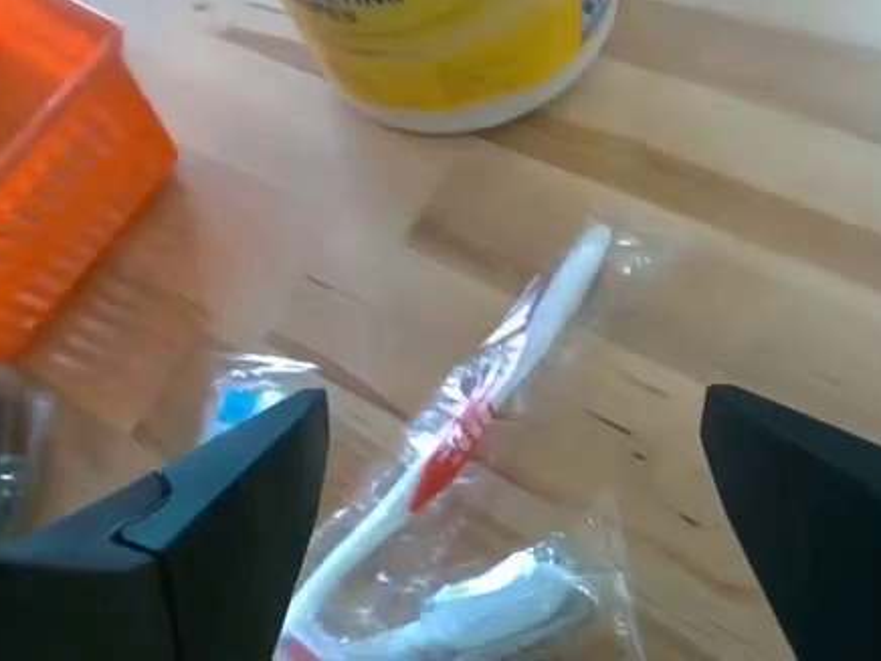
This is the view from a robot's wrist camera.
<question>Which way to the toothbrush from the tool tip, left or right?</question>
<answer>Left.</answer>
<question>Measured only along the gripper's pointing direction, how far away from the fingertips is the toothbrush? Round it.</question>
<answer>Approx. 5cm.</answer>
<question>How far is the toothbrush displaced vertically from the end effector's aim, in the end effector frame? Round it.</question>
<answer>Down: 5cm.</answer>
